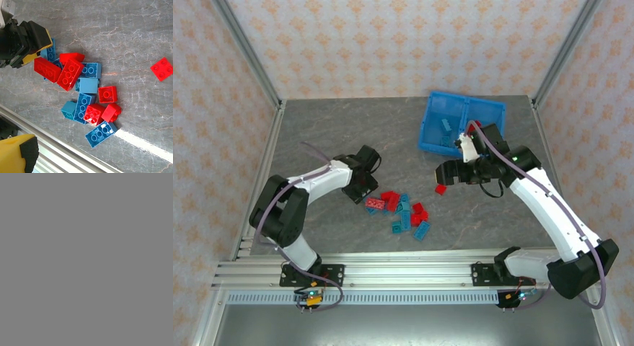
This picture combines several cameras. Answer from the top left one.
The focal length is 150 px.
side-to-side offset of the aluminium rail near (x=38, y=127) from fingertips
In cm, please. Left by 18.5 centimetres
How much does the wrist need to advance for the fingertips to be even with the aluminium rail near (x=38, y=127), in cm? 25.1 centimetres
